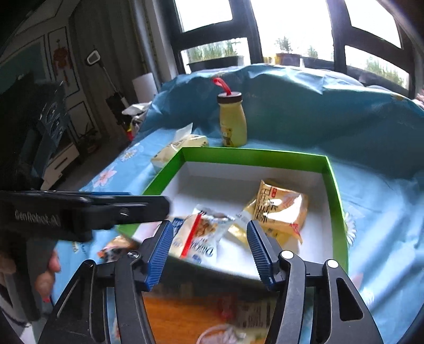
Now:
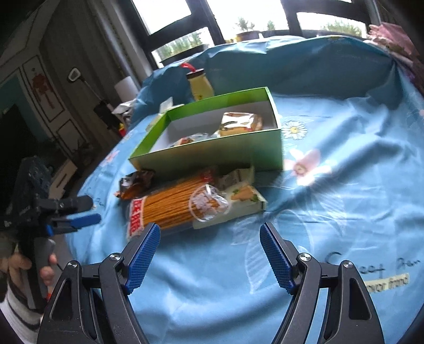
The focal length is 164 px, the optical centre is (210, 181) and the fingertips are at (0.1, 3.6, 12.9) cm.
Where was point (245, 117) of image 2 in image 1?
[291, 201]
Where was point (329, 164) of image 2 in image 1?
[366, 295]
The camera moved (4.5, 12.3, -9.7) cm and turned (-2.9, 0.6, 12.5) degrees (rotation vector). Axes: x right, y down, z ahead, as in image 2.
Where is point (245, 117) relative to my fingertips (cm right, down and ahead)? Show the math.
In image 1: (291, 201)
Lens distortion: too large to triangulate
Depth ≈ 30.8 cm
Right of the camera ≈ 7.1 cm
Down from the camera ≈ -12.9 cm
From the fingertips = (right, down, depth) − fingertips = (7.1, -12.9, 30.8) − (0.1, 3.6, 12.9) = (7.0, -16.5, 17.9) cm
If I closed now, would that point be between the fingertips? no
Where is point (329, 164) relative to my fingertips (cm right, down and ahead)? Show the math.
In image 1: (366, 295)
Lens distortion: too large to triangulate
Depth ≈ 19.3 cm
Right of the camera ≈ 17.4 cm
Down from the camera ≈ -2.4 cm
From the fingertips = (right, down, depth) − fingertips = (17.4, -2.4, 19.3) − (0.1, 3.6, 12.9) = (17.3, -6.0, 6.4) cm
If I closed now, would that point be between the fingertips? no
